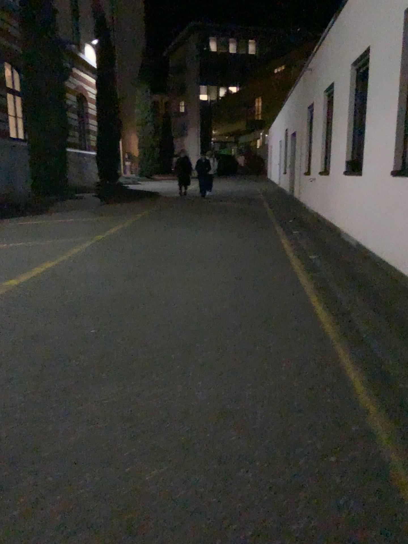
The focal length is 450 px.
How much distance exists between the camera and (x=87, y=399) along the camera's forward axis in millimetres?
2605

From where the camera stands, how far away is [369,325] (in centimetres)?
387

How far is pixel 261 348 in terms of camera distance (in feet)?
11.2

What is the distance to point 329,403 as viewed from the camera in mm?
2650

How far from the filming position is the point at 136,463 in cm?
208

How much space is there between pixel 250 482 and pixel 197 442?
368mm

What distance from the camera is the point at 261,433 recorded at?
7.68 feet

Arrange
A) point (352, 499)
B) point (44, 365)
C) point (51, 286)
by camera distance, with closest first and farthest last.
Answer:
point (352, 499) < point (44, 365) < point (51, 286)

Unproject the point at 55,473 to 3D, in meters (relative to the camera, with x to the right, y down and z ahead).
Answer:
(-0.66, 0.92, 1.99)

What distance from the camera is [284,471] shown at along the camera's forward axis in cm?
206

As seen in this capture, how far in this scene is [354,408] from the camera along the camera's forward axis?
2617mm

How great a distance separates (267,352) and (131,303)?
1523mm

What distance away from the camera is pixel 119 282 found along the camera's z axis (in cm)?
494

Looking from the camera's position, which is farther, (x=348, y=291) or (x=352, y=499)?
(x=348, y=291)

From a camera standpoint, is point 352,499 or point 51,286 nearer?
point 352,499

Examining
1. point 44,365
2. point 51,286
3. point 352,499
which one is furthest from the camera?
point 51,286

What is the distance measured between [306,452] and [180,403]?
0.76 meters

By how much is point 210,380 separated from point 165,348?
0.57 metres

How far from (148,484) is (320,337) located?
2.10 m

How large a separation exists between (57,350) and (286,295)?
243 centimetres

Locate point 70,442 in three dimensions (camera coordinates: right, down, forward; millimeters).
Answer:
(-656, 868, 2215)

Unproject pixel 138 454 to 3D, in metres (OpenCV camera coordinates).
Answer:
(-0.31, 0.90, 2.14)
